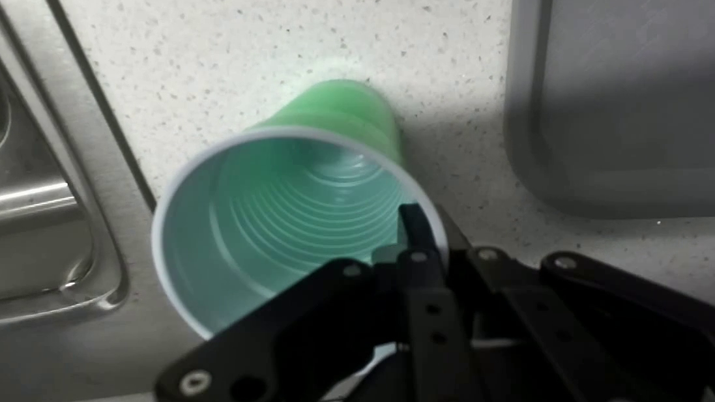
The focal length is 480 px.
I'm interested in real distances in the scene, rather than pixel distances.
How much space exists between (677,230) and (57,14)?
1.140ft

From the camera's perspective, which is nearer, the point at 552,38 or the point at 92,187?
the point at 552,38

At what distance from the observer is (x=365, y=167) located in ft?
0.808

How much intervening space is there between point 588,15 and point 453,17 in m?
0.060

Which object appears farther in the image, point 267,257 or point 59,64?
point 59,64

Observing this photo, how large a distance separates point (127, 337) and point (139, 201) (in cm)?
11.6

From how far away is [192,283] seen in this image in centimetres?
16.5

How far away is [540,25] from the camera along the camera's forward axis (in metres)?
0.213

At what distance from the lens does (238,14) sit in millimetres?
224

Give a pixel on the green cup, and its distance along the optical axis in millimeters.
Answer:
(313, 210), 229 millimeters

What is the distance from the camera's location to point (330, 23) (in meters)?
0.225

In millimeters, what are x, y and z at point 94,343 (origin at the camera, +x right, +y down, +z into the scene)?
(-188, 102, 336)

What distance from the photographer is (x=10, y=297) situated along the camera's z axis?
334 millimetres

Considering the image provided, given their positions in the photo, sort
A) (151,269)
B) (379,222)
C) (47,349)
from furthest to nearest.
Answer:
(47,349) → (151,269) → (379,222)

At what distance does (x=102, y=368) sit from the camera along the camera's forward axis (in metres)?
0.349

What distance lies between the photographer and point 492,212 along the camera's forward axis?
272 mm

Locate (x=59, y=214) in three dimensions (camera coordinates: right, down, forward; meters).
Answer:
(-0.256, 0.012, 0.399)

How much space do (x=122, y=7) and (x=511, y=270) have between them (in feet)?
0.706
